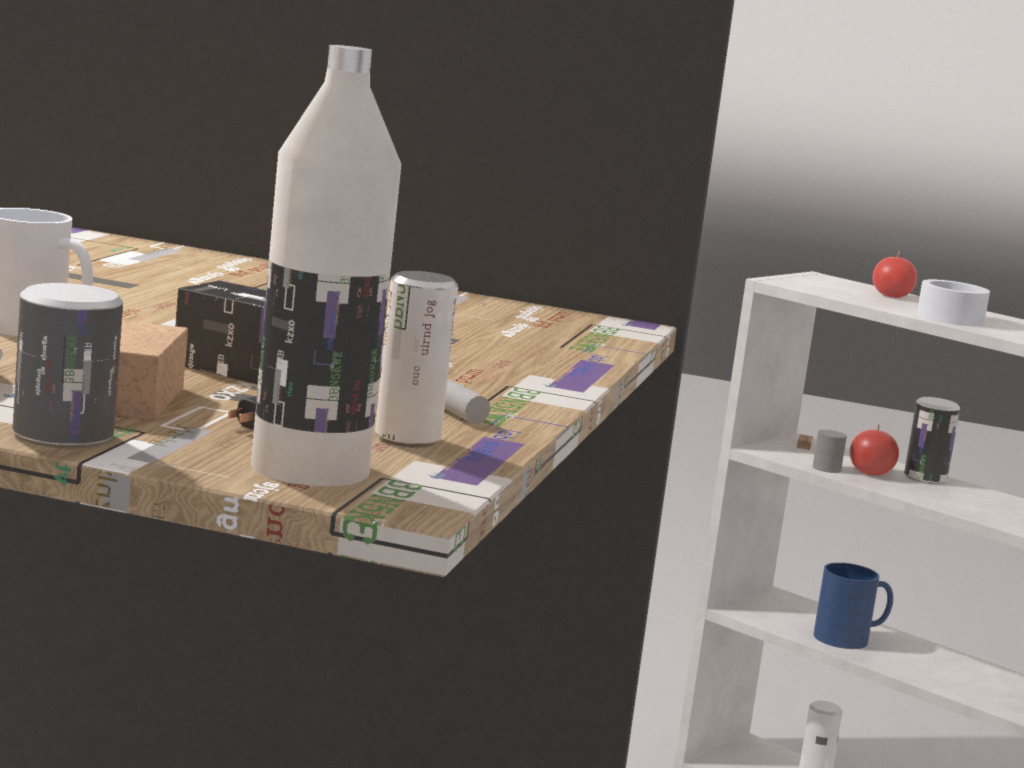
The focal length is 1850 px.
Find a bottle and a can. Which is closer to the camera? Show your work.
Bottle: at (327, 284), depth ~ 130.5 cm
Can: at (416, 358), depth ~ 145.0 cm
Compare the depths: 130.5 < 145.0
Answer: bottle
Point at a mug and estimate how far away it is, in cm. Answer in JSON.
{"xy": [34, 257], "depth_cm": 167.0}
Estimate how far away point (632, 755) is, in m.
3.054
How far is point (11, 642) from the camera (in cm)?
240.9
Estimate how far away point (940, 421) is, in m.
2.793
